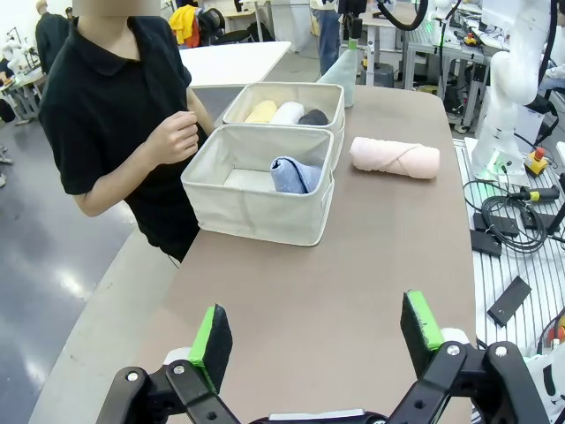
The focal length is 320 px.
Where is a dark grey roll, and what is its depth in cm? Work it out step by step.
Position in the image: (313, 117)
Edges: (303, 116), (327, 118)
Apparent span = √((327 − 303)² + (118 − 116)²) = 24 px
Actual span ≈ 6.7 cm
Distance from the camera = focal length × actual span / apparent span = 320 × 6.7 / 24 = 89.3 cm
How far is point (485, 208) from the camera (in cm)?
82.7
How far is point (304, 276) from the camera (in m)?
0.602
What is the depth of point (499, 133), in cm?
83.6
